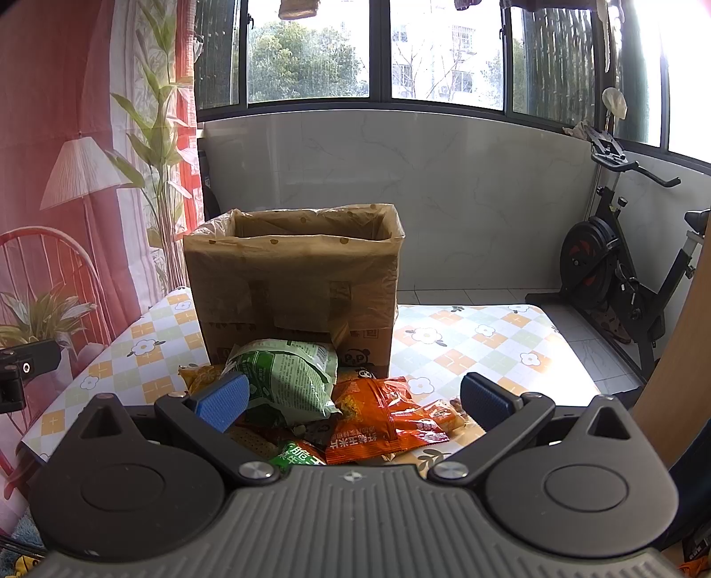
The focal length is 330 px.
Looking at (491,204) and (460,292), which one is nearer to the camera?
(491,204)

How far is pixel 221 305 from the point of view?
459 mm

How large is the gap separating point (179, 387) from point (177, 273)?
0.50 meters

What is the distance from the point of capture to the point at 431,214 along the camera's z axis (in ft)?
5.54

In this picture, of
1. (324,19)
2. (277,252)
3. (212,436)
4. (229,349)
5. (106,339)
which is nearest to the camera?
(212,436)

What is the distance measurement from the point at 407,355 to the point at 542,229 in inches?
64.26

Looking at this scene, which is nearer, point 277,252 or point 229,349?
point 277,252

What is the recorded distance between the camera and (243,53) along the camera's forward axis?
136.5cm

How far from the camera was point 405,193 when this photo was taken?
64.34 inches

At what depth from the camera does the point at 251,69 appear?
1.43 metres

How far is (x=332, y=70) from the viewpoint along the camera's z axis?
1465 millimetres

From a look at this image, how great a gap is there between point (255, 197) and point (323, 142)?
45.2 cm

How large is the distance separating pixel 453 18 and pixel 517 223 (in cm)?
126.2

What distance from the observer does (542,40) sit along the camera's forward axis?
1.35 meters

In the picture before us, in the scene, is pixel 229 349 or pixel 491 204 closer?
pixel 229 349

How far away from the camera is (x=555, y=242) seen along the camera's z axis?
1753 mm

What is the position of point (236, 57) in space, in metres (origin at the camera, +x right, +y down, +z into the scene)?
(-0.639, -1.307, 1.407)

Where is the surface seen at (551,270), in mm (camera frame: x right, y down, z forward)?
(1267, -147, 1841)

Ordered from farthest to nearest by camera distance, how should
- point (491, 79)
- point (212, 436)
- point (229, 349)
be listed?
point (491, 79), point (229, 349), point (212, 436)

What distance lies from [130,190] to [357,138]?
45.60 inches

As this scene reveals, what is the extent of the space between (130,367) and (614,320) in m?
2.04

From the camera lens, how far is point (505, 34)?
1.31 metres

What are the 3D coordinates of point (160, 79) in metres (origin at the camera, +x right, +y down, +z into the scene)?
(-0.509, -0.569, 0.633)
